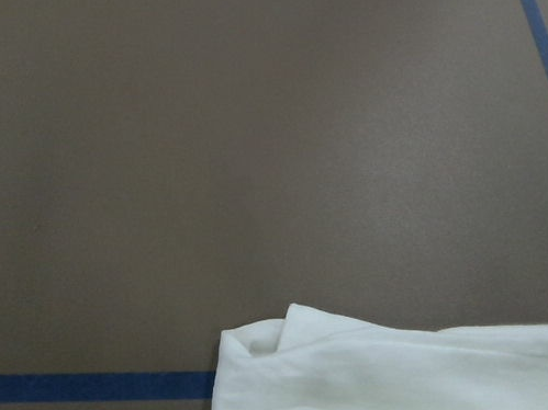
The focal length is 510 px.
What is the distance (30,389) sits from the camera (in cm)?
19.2

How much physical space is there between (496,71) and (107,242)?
0.223 metres

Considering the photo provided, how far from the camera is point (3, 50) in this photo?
0.845 feet

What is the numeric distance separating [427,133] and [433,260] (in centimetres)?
6.8

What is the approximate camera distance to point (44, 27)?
0.873 ft

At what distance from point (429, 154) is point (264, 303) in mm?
112

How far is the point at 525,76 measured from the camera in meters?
0.282

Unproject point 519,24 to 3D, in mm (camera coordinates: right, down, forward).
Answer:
(144, -106, 298)

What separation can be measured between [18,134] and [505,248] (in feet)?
0.763

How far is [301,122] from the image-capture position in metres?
0.255

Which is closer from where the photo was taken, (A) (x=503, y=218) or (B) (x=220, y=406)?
(B) (x=220, y=406)

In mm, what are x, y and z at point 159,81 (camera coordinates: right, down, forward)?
(-58, -63, 258)

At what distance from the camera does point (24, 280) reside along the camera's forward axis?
21.0cm

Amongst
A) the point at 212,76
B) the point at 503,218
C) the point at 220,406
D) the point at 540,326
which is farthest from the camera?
the point at 212,76

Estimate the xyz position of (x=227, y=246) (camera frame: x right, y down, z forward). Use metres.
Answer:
(-0.020, 0.018, 0.224)

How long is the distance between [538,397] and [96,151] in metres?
0.216

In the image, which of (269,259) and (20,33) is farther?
(20,33)

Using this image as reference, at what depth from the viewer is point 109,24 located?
0.889ft

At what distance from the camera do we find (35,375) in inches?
7.66

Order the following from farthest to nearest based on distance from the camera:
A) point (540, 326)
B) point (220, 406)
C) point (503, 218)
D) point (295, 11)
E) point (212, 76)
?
point (295, 11) > point (212, 76) > point (503, 218) > point (540, 326) > point (220, 406)

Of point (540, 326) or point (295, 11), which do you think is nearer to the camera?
point (540, 326)

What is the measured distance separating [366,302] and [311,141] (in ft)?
0.268

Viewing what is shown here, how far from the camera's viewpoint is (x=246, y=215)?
23.1cm
